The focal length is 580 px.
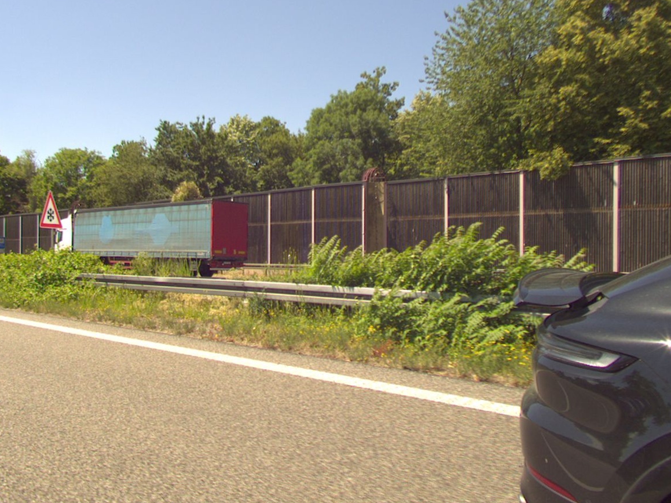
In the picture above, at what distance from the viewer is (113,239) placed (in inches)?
1330

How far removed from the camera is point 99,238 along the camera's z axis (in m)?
34.6

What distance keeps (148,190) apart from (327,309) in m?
41.1

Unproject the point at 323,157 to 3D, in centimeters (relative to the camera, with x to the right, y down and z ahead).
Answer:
(-115, -846, 5316)

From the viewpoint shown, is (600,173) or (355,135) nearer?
(600,173)

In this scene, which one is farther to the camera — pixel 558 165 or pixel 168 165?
pixel 168 165

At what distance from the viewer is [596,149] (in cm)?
2621

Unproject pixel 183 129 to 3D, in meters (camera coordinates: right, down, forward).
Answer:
(-12.85, -9.96, 47.41)

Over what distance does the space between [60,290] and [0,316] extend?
81.1 inches

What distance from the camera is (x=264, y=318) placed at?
31.0 ft

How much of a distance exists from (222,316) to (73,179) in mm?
55973

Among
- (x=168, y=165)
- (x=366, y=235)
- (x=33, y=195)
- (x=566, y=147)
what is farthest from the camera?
(x=33, y=195)

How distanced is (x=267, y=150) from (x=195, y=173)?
2055 cm

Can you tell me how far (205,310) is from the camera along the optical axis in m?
11.5

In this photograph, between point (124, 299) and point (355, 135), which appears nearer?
point (124, 299)

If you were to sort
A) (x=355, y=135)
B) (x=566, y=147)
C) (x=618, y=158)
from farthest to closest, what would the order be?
1. (x=355, y=135)
2. (x=566, y=147)
3. (x=618, y=158)

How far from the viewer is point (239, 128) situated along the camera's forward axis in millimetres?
66480

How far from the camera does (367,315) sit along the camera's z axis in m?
8.49

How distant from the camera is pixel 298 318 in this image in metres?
9.56

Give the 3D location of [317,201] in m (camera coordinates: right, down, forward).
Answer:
(-1.13, -2.90, 34.63)

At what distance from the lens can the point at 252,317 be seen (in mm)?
10579

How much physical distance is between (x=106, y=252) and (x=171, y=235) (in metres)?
6.06

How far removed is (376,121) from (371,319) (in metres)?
46.0
